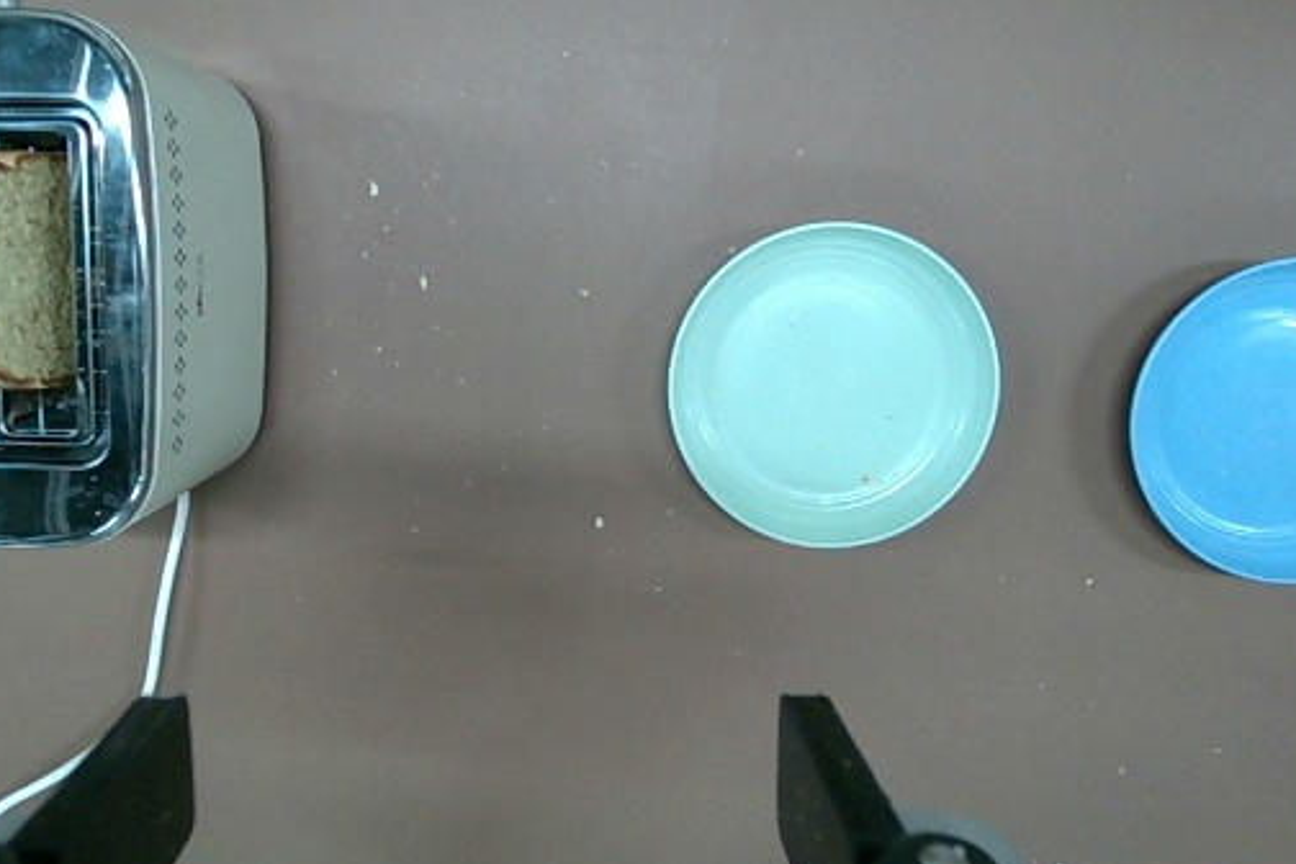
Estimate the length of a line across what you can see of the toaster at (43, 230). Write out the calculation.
Real span ≈ 24.3 cm
Opposite edges: (43, 11), (43, 543)
Span in pixels = 543 − 11 = 532 px
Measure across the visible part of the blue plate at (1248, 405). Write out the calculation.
Real span ≈ 18.7 cm
Opposite edges: (1248, 271), (1248, 577)
Span in pixels = 577 − 271 = 306 px
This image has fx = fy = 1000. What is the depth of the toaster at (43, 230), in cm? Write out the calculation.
Depth = focal length × real span / span in pixels = 1000 × 24.3 / 532 = 45.7 cm
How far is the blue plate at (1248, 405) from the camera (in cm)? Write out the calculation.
Depth = focal length × real span / span in pixels = 1000 × 18.7 / 306 = 61.1 cm
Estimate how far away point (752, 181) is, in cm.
61.4
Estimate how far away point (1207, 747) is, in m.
0.637
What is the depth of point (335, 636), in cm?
65.3
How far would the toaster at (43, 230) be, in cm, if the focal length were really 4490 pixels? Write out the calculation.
Depth = focal length × real span / span in pixels = 4490 × 24.3 / 532 = 205.1 cm
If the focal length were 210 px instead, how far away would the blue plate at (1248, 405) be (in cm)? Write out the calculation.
Depth = focal length × real span / span in pixels = 210 × 18.7 / 306 = 12.8 cm
